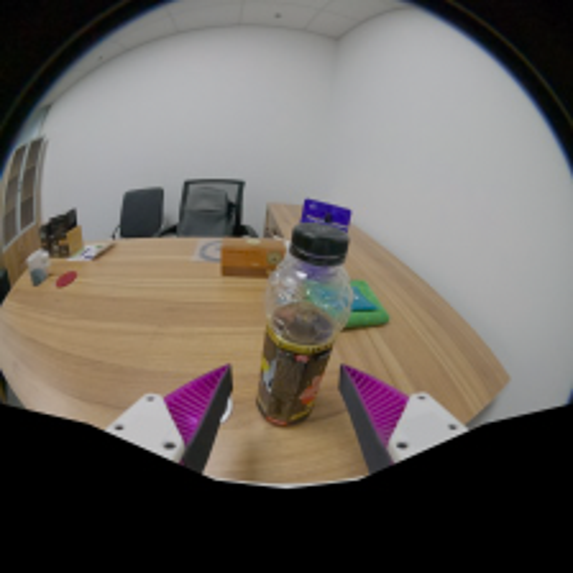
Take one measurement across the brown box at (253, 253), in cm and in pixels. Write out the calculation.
Physical size ≈ 8.7 cm
Opposite edges: (253, 239), (253, 274)
Size in the image = 274 − 239 = 35 px
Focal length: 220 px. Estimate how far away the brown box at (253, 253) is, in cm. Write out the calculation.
Depth = focal length × physical size ÷ size in the image = 220 × 8.7 ÷ 35 = 54.7 cm
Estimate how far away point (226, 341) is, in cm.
35.5
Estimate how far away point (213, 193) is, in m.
1.217
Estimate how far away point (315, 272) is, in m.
0.153
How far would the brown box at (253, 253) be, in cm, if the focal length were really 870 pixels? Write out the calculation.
Depth = focal length × physical size ÷ size in the image = 870 × 8.7 ÷ 35 = 216.3 cm
